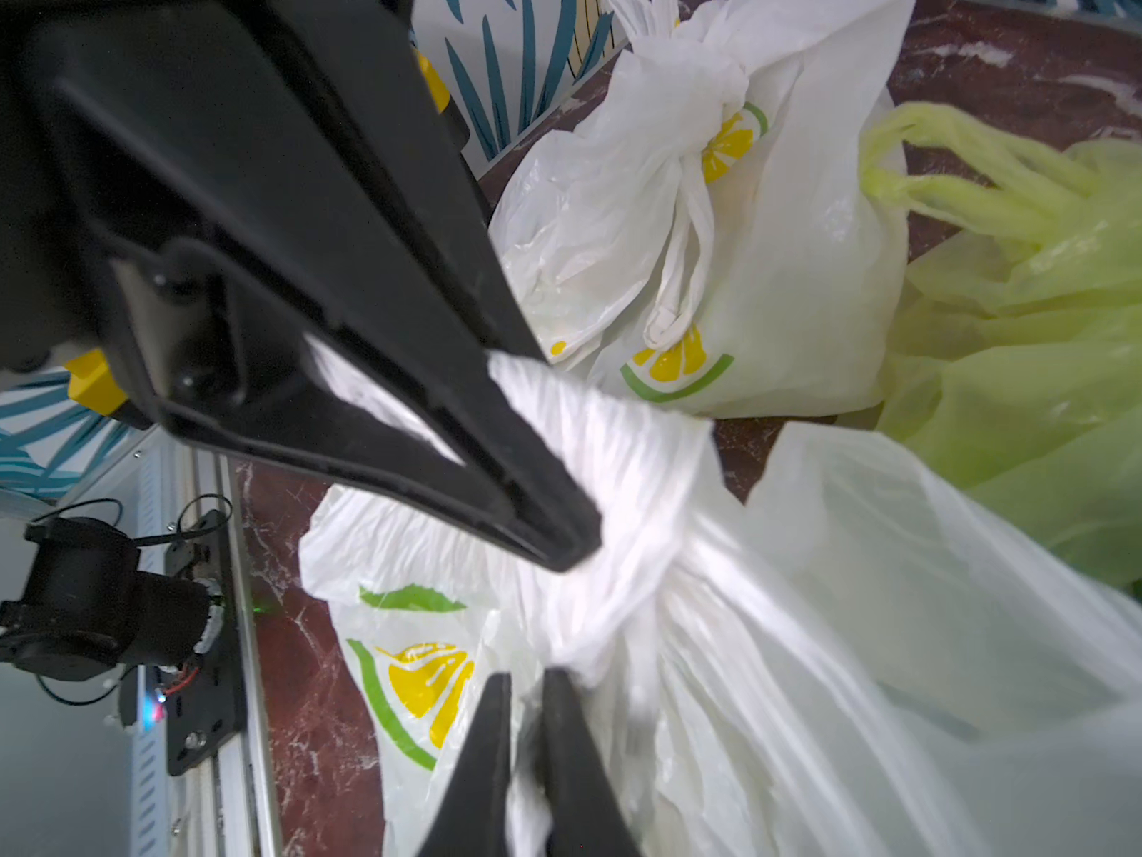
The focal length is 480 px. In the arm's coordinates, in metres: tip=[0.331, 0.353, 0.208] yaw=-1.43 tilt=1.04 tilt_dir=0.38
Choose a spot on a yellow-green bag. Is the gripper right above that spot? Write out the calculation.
Yellow-green bag: pixel (1050, 373)
Going straight down, the gripper lands at: (526, 696)
Error right in the picture ≈ 0.136 m
Error up in the picture ≈ 0.076 m
Picture right, in the arm's axes = (cos(yaw), sin(yaw)) = (cos(-1.43), sin(-1.43)) = (0.140, -0.990)
Picture up, in the arm's axes = (-sin(yaw), cos(yaw)) = (0.990, 0.140)
Move = error right × picture right + error up × picture up = 0.136 × (0.140, -0.990) + 0.076 × (0.990, 0.140) = (0.094, -0.124) m
New position = tip + move = (0.331, 0.353) + (0.094, -0.124) = (0.425, 0.229) m
Length of the move = √(0.094² + (-0.124)²) = 0.156 m
Lined up (within 0.02 m)? 0.156 ≥ 0.02, so no
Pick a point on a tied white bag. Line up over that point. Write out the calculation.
Tied white bag: pixel (765, 257)
Going straight down, the gripper lands at: (526, 696)
Error right in the picture ≈ 0.084 m
Error up in the picture ≈ 0.170 m
Picture right, in the arm's axes = (cos(yaw), sin(yaw)) = (cos(-1.43), sin(-1.43)) = (0.140, -0.990)
Picture up, in the arm's axes = (-sin(yaw), cos(yaw)) = (0.990, 0.140)
Move = error right × picture right + error up × picture up = 0.084 × (0.140, -0.990) + 0.170 × (0.990, 0.140) = (0.180, -0.059) m
New position = tip + move = (0.331, 0.353) + (0.180, -0.059) = (0.511, 0.294) m
Length of the move = √(0.180² + (-0.059)²) = 0.189 m
Already lined up (within 0.02 m)? 0.189 ≥ 0.02, so no
